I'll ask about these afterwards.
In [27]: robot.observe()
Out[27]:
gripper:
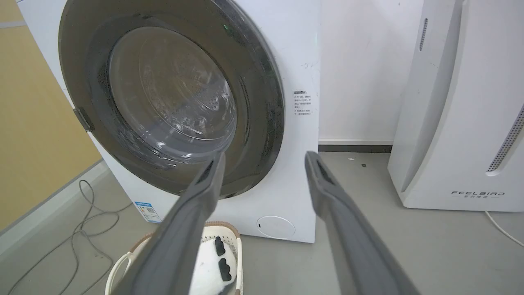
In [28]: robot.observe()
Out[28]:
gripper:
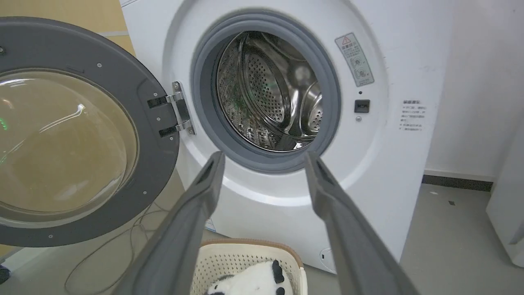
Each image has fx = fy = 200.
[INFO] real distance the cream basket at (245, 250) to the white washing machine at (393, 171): 0.397 meters.
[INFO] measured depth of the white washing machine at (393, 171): 0.334 meters.
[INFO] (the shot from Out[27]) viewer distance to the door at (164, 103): 0.488 meters.
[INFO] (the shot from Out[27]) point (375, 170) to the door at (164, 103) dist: 0.840 meters.
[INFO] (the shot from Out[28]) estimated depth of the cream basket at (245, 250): 0.523 meters.
